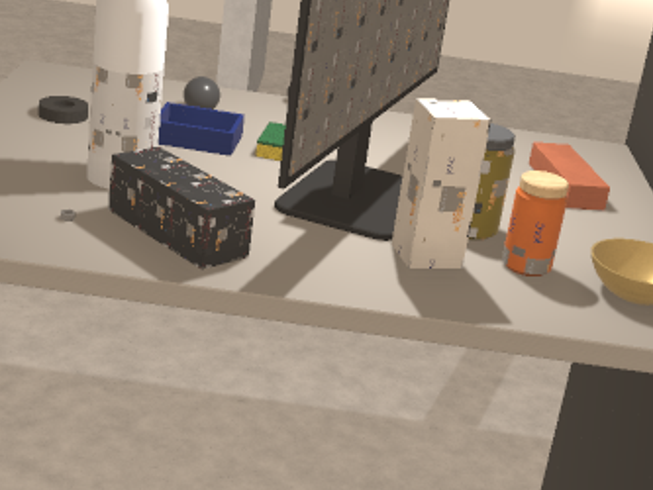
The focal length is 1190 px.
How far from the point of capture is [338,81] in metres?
1.363

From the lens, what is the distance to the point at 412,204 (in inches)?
55.31

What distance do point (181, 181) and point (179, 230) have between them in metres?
0.061

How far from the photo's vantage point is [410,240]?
4.626ft

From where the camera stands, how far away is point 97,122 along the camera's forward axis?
1.495m

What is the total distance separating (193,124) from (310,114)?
496 millimetres

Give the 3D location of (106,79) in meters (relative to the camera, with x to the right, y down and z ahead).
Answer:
(-0.270, -0.204, 1.465)

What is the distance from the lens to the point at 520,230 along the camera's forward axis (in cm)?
142.1

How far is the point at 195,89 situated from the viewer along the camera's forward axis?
1.807 meters

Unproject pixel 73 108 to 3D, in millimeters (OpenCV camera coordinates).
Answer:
(-366, -198, 1725)

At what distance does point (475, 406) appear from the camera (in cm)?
292.7

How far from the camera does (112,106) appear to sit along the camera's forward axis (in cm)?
147.5

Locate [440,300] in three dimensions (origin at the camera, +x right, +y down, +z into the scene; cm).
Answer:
(12.9, 6.3, 135.0)

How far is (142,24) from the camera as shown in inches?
56.52

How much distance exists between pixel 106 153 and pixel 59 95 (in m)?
0.374

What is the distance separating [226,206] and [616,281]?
0.461 meters
